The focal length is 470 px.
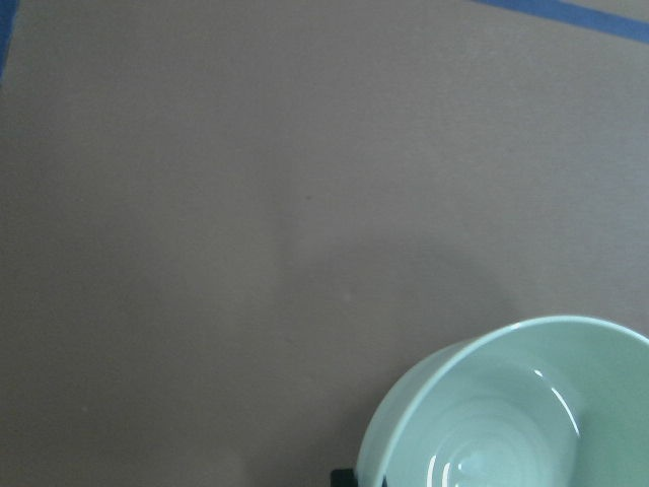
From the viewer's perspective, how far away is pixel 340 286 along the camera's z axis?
0.18 meters

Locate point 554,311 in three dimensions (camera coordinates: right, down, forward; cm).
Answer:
(9.7, 2.8, 19.9)

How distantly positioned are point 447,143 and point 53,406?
17.8 centimetres

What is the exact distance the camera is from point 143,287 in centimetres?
17.3

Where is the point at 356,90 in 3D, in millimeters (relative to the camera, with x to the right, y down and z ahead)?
(13, -62, 188)

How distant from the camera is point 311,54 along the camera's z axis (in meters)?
0.19

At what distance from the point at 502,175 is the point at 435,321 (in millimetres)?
67

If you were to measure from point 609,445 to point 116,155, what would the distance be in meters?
0.22

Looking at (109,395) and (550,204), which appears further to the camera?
(550,204)

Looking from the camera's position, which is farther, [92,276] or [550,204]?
[550,204]

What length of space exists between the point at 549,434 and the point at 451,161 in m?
0.12

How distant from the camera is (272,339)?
17.7 centimetres

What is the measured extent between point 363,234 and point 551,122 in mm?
97

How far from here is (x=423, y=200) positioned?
0.19 meters

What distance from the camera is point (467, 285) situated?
7.61 inches

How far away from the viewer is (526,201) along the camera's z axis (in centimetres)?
19.7

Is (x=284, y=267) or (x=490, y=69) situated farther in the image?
(x=490, y=69)

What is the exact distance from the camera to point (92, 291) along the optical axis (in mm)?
170

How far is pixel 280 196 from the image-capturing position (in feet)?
0.59

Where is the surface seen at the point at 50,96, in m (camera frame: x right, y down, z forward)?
(-0.101, -0.055, 0.174)
